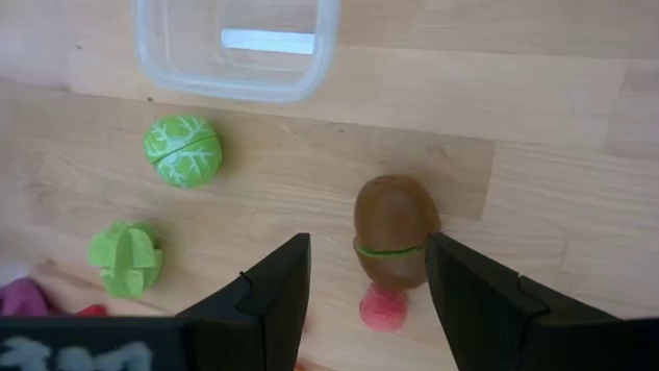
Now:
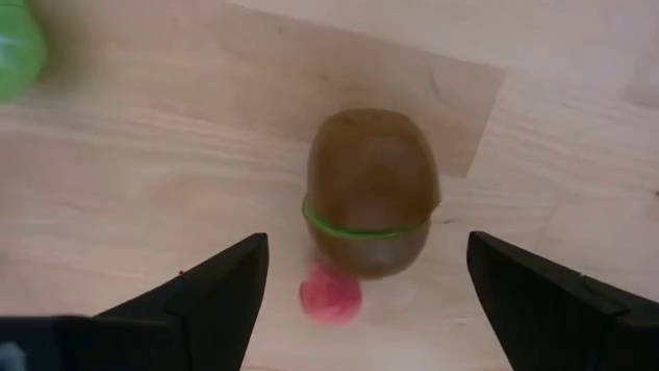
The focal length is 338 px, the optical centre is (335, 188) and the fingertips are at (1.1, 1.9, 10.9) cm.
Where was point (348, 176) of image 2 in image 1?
[374, 217]
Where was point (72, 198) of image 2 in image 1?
[227, 237]
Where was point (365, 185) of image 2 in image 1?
[384, 221]
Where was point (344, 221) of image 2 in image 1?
[373, 246]
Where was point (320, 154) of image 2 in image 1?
[360, 204]
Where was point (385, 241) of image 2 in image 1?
[400, 258]
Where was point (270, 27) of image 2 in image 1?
[335, 130]
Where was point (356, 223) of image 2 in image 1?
[380, 247]
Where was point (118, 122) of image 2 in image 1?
[254, 191]
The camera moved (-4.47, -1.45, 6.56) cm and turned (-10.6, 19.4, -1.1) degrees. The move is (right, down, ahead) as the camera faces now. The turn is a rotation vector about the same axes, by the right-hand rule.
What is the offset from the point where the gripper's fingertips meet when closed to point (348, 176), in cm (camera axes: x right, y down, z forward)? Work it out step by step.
Same point in image 1: (374, 217)
Lens distortion: small
Without the rotation = (374, 217) rotated by (10.6, -19.4, 1.1) degrees = (258, 153)
Shift in x = 258 - 348 = -90 px
Pixels from centre = 258 - 335 = -77 px
Depth = (focal length × move right - pixels from centre × move ahead) / shift = (338 × (-4.47) - (-77) × 6.56) / (-90) = (-1510.86 - (-505.12)) / (-90) = -1005.74 / (-90) = 11.2 cm
Right of the camera = (x - centre x) × depth / focal length = (348 - 335) × 11.2 / 338 = 0.4 cm
Down from the camera = (y - centre y) × depth / focal length = (176 - 188) × 11.2 / 338 = -0.4 cm
From the fingertips = (right, down, depth) - fingertips = (0.4, -0.4, 11.2) - (1.1, 1.9, 10.9) = (-0.7, -2.3, 0.3) cm
Between the fingers? no
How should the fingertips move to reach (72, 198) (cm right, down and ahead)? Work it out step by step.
Same point in image 1: (227, 237)
Lens distortion: small
Without the rotation = (227, 237) rotated by (10.6, -19.4, 1.1) degrees = (81, 173)
Shift in y = 173 - 198 = -25 px
Pixels from centre = 173 - 188 = -15 px
Depth = (focal length × move down - pixels from centre × move ahead) / shift = (338 × (-1.45) - (-15) × 6.56) / (-25) = (-490.1 - (-98.4)) / (-25) = -391.7 / (-25) = 15.7 cm
Right of the camera ≈ -12.4 cm
Down from the camera ≈ 0.5 cm
From the fingertips = (right, down, depth) - fingertips = (-12.4, 0.5, 15.7) - (1.1, 1.9, 10.9) = (-13.5, -1.4, 4.8) cm
Between the fingers? no
